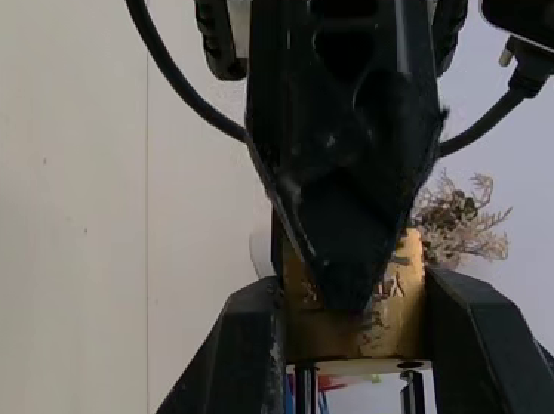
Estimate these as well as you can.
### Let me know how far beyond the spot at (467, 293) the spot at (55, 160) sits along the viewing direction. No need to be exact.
239 mm.

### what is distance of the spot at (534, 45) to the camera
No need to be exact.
162 mm.

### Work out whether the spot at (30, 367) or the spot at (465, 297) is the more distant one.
The spot at (30, 367).

